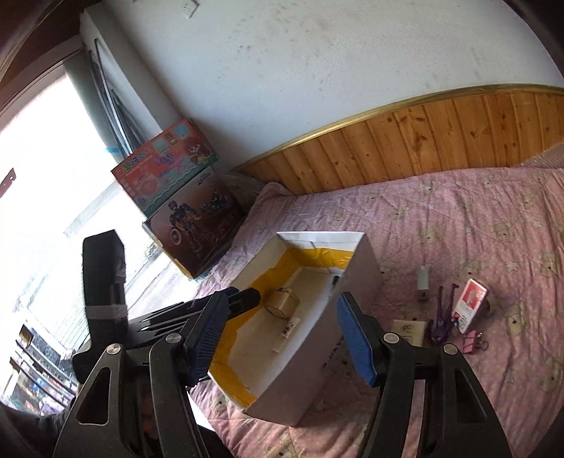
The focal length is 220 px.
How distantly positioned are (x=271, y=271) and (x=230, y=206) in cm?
66.7

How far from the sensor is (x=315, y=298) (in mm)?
435

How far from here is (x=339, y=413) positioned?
224 millimetres

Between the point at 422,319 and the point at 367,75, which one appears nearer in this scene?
the point at 422,319

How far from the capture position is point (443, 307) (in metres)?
0.254

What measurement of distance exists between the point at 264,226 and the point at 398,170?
538 millimetres

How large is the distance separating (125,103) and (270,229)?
1.185 meters

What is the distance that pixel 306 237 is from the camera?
1.380ft

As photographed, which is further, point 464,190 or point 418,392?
point 464,190

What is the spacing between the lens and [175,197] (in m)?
0.844

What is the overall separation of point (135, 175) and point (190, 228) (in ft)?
1.164

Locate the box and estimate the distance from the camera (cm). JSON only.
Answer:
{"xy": [317, 352], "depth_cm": 24.6}

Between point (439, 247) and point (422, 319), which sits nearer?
point (422, 319)

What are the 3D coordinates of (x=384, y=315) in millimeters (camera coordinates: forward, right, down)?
(315, 169, 127)

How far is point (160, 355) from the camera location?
0.206ft

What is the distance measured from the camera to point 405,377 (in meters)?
0.052

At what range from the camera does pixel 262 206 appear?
932 millimetres

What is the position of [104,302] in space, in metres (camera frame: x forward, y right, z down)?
(0.100, -0.114, 0.041)
